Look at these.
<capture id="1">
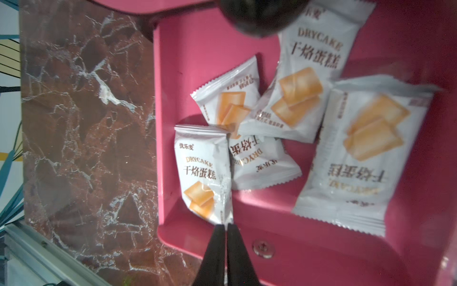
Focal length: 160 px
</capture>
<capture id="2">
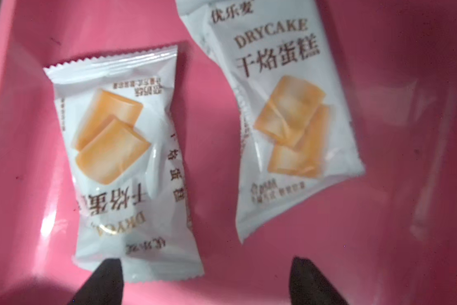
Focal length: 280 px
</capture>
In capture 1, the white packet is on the right.
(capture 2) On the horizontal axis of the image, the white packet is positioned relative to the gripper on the left.
